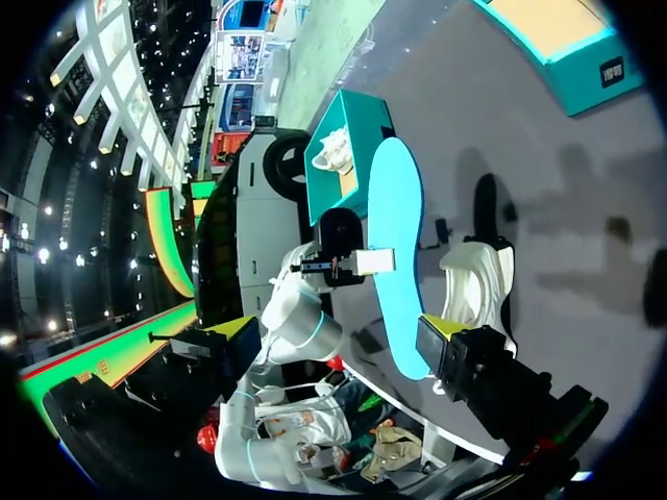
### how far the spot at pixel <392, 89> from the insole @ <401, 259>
About 1.7 feet apart.

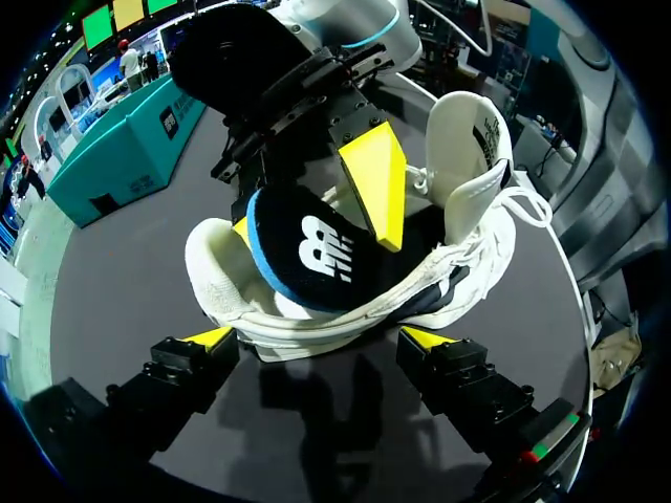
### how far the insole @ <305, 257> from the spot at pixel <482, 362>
About 0.3 feet apart.

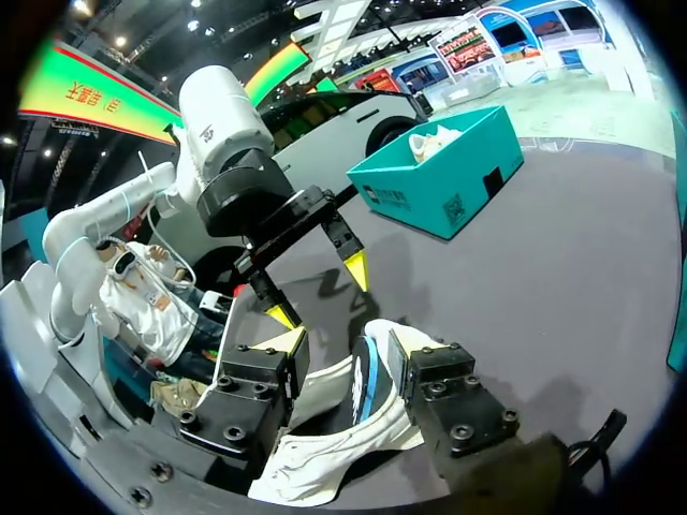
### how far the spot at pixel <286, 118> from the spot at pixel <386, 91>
About 4.4 feet apart.

